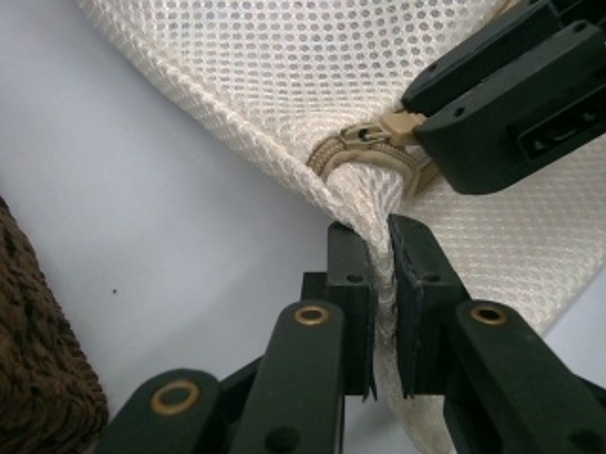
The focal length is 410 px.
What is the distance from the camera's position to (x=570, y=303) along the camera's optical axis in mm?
119

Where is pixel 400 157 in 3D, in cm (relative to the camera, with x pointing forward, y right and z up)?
(9.5, 2.3, 1.6)

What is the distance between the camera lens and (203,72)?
14.0 centimetres

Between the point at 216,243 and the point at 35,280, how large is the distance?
1.94 inches

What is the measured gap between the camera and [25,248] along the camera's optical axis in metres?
0.123

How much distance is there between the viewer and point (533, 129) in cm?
8.2

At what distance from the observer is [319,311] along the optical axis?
70mm

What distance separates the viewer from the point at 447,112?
0.083 metres

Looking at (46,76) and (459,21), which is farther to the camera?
(46,76)

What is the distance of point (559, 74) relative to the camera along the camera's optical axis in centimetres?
7.7

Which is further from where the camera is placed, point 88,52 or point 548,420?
point 88,52

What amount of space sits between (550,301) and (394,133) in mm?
69

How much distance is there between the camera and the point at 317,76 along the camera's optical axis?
14.7 centimetres

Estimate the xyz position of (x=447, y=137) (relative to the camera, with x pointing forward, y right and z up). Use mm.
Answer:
(83, 30, 19)

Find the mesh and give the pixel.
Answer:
[309,57]

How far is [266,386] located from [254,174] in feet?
0.340

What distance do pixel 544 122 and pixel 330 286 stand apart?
54 mm
